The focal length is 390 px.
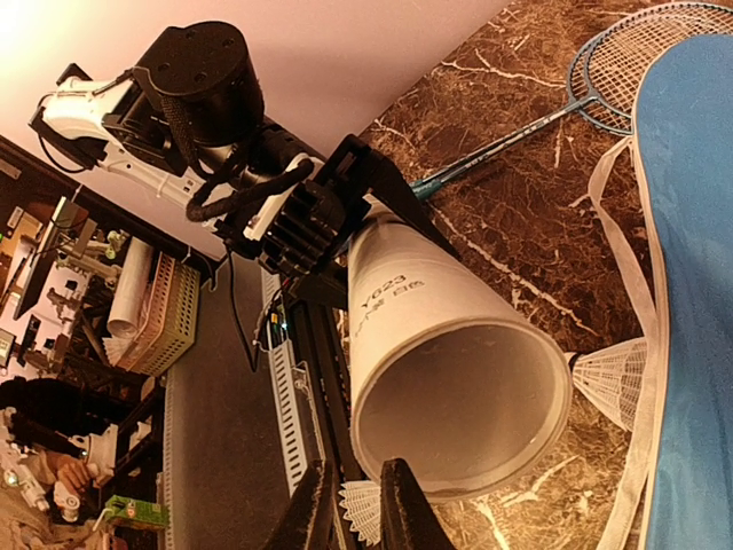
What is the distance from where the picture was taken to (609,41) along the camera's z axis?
357 millimetres

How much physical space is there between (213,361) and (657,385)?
0.67 meters

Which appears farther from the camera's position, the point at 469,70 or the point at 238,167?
the point at 469,70

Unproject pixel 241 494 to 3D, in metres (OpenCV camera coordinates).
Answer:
(-0.158, 0.299, 0.466)

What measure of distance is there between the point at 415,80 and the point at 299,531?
74.9cm

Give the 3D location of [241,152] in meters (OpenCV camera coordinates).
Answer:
(-0.071, -0.076, 0.229)

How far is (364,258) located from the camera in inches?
7.35

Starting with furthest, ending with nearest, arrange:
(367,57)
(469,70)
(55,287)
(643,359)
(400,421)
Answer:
1. (55,287)
2. (367,57)
3. (469,70)
4. (643,359)
5. (400,421)

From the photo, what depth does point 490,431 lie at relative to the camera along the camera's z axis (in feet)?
0.41

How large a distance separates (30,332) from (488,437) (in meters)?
3.72

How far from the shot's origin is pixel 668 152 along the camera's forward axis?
0.797ft

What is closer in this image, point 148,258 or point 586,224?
point 586,224

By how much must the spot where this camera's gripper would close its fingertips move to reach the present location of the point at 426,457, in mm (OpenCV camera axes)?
(23, 9, 27)

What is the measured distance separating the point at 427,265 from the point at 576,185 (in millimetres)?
288

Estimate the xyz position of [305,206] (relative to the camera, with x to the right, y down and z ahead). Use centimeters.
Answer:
(-2.2, -2.9, 16.4)

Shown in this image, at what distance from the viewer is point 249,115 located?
0.22 meters

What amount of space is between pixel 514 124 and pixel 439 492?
442 mm

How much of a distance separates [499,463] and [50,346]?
3.69m

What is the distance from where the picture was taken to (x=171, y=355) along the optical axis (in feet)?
2.55

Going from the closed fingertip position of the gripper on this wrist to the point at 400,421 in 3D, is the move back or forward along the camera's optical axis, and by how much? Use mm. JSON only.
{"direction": "forward", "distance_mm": 32}

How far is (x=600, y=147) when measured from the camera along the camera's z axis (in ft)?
1.09

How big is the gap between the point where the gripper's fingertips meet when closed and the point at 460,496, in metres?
0.04

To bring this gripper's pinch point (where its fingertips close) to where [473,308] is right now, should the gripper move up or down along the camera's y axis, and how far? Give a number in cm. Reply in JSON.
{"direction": "up", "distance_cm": 4.3}

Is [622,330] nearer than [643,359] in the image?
No

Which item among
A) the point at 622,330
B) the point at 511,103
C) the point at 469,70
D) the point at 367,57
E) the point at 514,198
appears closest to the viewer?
the point at 622,330

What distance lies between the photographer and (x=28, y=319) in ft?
8.42

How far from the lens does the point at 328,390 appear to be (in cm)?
45.2
